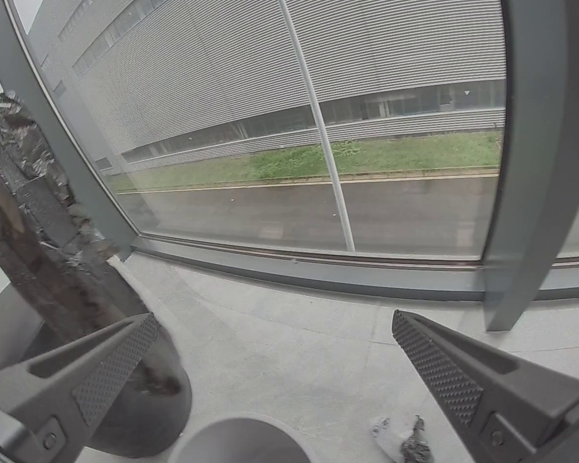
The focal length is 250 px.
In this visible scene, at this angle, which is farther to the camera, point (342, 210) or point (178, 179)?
point (178, 179)

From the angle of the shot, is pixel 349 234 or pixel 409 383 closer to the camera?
pixel 409 383

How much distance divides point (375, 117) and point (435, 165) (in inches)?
6.07

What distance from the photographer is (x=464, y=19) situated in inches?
9.93

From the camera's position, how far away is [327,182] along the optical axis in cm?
57.1

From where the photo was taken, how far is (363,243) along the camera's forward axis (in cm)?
67.0

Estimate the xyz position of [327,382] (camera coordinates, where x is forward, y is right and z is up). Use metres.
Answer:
(0.545, 0.089, -0.344)

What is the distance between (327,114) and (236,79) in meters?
0.20

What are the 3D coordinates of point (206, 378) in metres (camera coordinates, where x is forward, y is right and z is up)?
(0.621, -0.213, -0.401)

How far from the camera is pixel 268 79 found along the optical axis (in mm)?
431

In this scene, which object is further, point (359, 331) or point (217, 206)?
point (217, 206)

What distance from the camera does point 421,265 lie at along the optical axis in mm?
628

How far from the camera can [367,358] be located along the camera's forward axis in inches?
21.95

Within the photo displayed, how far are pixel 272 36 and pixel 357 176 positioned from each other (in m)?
0.33

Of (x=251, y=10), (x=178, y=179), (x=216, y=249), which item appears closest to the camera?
(x=251, y=10)

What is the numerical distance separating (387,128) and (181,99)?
0.48 m

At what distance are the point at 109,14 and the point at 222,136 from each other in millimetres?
454

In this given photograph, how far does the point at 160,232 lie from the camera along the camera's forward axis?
1.08m

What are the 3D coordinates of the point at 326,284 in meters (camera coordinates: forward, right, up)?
(0.709, 0.104, -0.149)

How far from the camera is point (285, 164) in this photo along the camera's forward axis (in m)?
0.57

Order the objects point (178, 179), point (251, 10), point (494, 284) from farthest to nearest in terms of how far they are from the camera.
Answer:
point (178, 179), point (494, 284), point (251, 10)

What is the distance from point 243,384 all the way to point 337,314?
0.29m

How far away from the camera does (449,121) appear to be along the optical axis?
378 mm
